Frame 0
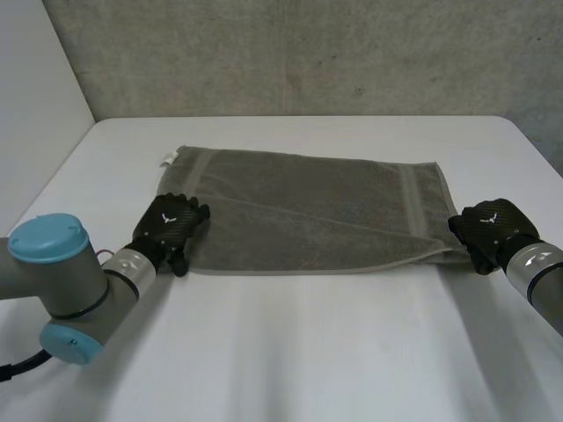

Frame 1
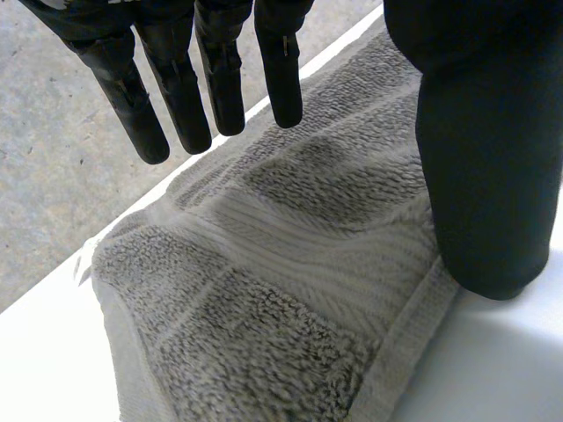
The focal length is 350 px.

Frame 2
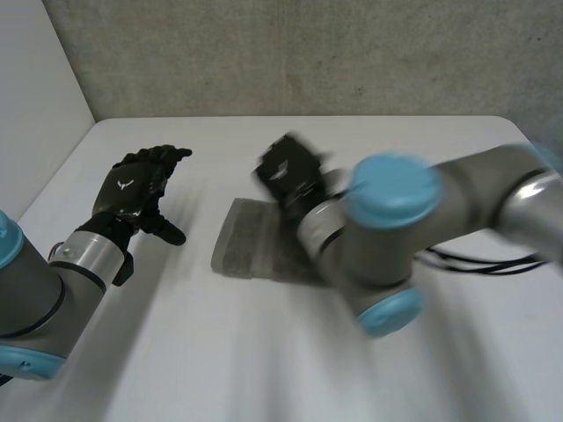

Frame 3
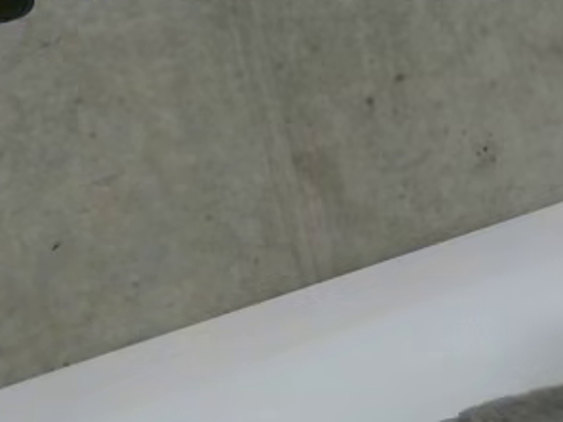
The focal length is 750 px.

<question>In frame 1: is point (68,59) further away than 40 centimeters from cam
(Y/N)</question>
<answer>Y</answer>
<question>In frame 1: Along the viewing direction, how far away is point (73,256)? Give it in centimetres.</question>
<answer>51.8 centimeters</answer>
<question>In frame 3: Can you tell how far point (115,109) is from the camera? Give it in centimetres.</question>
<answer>63.7 centimeters</answer>
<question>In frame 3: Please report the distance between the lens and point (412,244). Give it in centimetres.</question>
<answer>72.8 centimeters</answer>
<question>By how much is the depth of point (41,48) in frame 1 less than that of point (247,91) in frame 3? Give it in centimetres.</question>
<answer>18.3 centimeters</answer>
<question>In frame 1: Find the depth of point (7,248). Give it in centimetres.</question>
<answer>49.2 centimeters</answer>
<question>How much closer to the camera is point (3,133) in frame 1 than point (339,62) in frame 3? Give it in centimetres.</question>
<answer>22.1 centimeters</answer>
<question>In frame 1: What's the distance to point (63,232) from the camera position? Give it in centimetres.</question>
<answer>52.4 centimeters</answer>
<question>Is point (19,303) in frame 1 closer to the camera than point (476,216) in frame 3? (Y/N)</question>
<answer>Y</answer>
